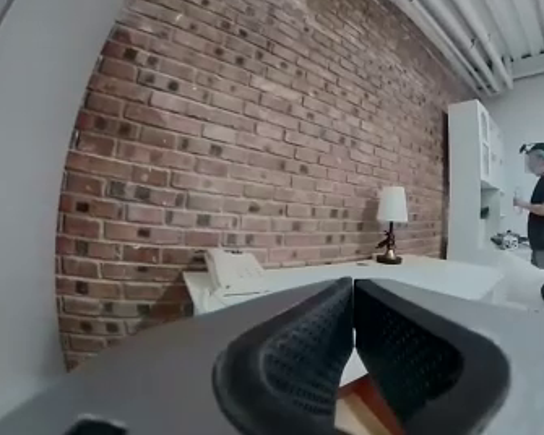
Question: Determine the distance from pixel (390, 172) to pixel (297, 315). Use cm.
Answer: ~135.2 cm

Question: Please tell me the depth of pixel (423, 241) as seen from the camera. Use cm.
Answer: ~144.9 cm

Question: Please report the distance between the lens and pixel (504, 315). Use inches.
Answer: ~2.3 in

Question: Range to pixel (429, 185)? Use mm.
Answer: ~1456 mm

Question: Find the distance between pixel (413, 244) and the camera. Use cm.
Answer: ~139.4 cm

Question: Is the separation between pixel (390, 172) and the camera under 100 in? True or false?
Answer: True

